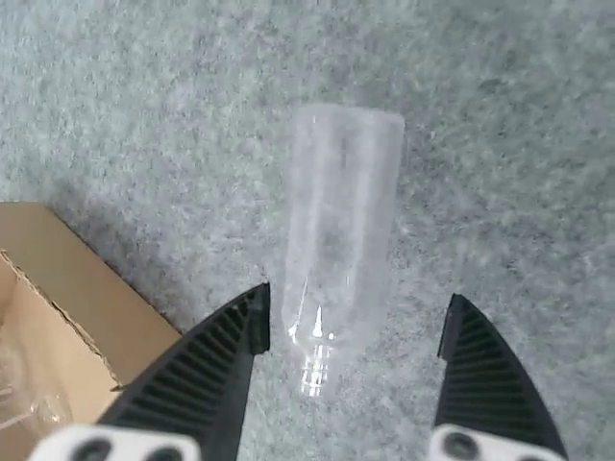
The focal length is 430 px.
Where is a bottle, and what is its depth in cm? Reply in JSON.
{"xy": [347, 151], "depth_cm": 19.7}
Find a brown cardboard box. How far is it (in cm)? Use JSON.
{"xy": [86, 335], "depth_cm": 20.8}
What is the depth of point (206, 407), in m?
0.088
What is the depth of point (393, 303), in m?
0.188
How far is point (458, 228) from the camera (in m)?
0.174
